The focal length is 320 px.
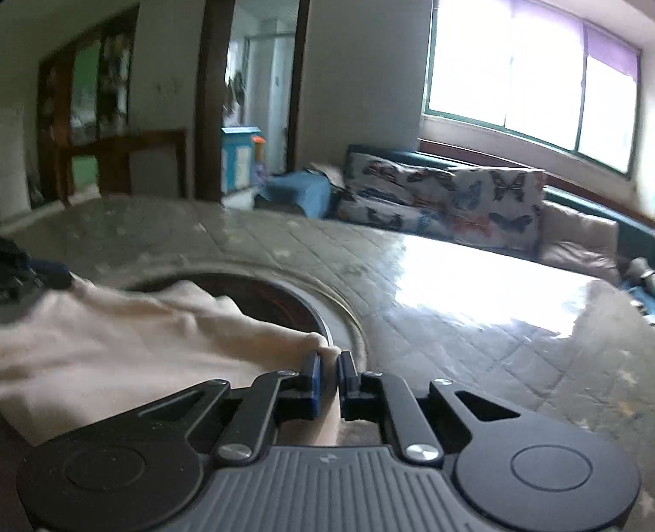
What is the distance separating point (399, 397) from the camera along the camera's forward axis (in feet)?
0.28

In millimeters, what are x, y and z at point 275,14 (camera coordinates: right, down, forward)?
(-677, -3319, 3195)

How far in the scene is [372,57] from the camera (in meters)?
1.67

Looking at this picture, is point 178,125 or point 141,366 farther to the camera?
point 178,125

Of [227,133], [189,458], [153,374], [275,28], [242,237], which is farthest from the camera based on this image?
[275,28]

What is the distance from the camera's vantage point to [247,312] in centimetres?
29.2

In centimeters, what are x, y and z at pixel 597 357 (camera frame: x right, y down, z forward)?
(29.8, 9.6, 24.7)

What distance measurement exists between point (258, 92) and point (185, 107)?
2.05 m

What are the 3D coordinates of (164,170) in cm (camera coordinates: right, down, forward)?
(-135.4, -81.2, 233.5)

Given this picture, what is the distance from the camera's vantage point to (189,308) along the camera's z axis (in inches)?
7.47

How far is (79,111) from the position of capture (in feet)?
10.26

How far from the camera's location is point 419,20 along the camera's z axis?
4.874 feet

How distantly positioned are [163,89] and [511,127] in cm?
288.9

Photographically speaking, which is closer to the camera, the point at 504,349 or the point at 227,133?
the point at 504,349

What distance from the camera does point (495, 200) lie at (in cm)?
154.0

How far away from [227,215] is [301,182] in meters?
0.92

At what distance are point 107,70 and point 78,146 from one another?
1.42 m

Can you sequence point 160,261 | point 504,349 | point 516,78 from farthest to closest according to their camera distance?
point 516,78
point 160,261
point 504,349

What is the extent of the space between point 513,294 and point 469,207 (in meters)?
1.37

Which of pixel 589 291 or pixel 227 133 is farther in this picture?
pixel 227 133

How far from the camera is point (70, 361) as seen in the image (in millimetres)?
137

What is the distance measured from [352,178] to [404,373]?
5.332 ft

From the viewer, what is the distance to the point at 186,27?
1.82 m
